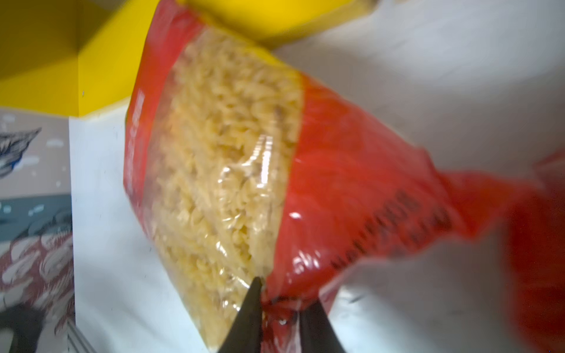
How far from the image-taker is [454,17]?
0.08 meters

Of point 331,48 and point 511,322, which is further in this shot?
point 331,48

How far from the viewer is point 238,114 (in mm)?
86

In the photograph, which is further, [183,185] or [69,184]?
[69,184]

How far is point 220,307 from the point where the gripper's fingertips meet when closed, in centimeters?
3.2

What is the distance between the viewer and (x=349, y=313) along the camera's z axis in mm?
104

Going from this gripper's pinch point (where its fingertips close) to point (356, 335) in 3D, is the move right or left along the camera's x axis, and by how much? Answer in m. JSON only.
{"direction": "right", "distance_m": 0.040}

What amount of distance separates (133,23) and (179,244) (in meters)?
0.24

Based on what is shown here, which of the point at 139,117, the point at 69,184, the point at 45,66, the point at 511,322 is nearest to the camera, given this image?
the point at 511,322

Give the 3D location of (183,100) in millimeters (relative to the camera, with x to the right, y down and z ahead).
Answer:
(-52, -37, 106)

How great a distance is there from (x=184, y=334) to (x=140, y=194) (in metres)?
0.14

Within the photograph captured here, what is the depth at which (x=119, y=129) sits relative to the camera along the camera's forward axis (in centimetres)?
27.5

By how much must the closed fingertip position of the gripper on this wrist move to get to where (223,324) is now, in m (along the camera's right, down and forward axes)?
(-0.028, 0.020, 0.004)

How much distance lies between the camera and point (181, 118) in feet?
0.35

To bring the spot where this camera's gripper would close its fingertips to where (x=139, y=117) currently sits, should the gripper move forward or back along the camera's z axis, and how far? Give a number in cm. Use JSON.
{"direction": "forward", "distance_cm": 3.8}

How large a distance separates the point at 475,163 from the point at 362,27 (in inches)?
2.93

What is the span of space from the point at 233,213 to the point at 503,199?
102mm

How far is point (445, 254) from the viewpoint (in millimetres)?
82

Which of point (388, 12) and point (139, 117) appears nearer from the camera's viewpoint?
point (388, 12)

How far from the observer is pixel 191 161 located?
0.10m

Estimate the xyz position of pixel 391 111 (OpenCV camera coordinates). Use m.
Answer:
(0.050, -0.026, 0.090)

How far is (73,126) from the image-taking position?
16.48 inches

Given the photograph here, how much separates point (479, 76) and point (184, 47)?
0.445 ft

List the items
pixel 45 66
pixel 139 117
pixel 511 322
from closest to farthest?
pixel 511 322
pixel 139 117
pixel 45 66

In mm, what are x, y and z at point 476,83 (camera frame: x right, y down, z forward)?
(74, -32, 75)

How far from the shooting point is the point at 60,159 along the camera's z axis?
47.5cm

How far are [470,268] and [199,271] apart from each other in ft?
0.40
